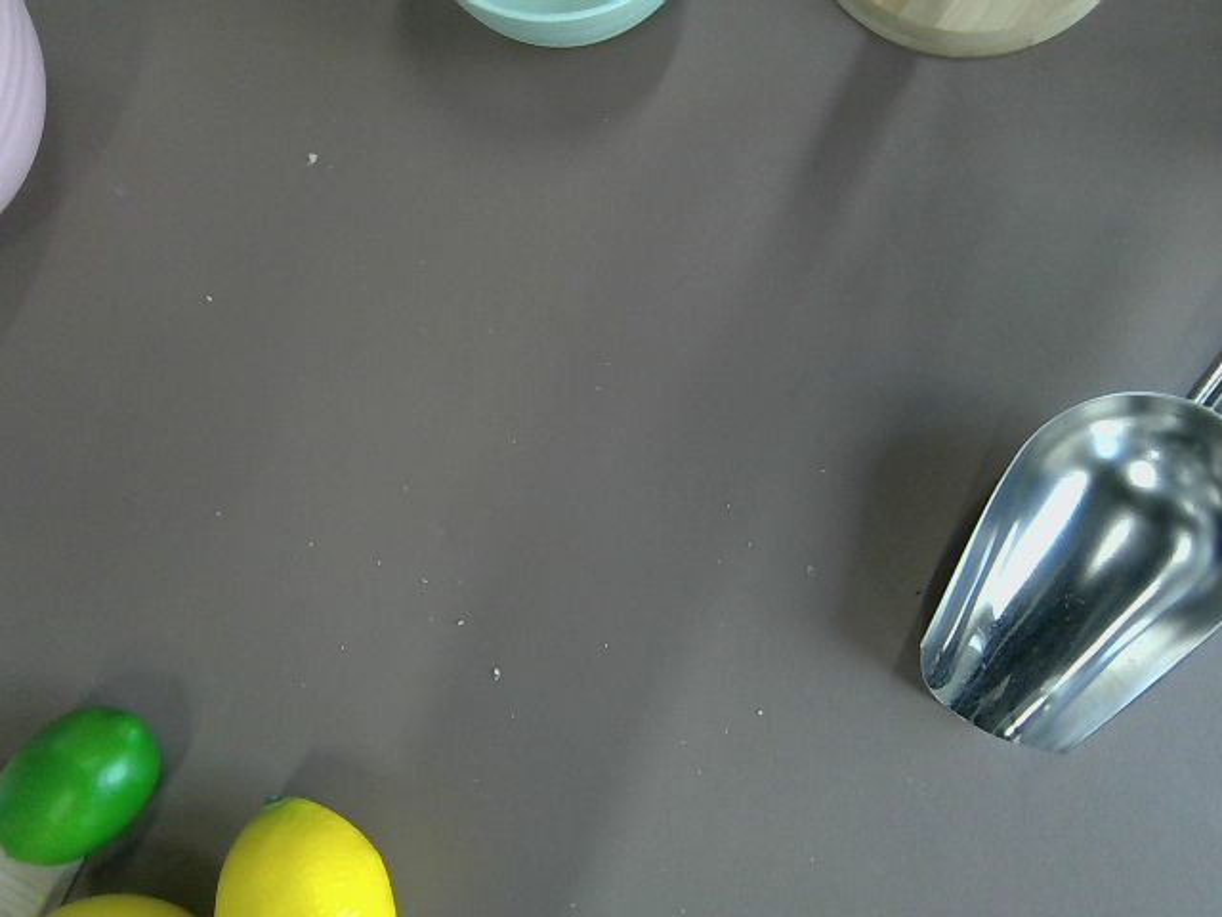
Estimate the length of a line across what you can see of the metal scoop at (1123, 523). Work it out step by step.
Actual size ≈ 14.5 cm
Endpoints: (1014, 742), (1188, 396)
Apparent size = √((1188 − 1014)² + (742 − 396)²) = 387 px
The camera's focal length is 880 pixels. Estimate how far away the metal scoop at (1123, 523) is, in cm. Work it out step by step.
Distance from the camera = focal length × actual size ÷ apparent size = 880 × 14.5 ÷ 387 = 33.0 cm
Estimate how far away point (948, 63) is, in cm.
39.7
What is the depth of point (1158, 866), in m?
0.348
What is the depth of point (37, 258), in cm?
42.8
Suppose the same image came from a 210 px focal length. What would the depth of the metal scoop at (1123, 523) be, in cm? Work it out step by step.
Distance from the camera = focal length × actual size ÷ apparent size = 210 × 14.5 ÷ 387 = 7.9 cm
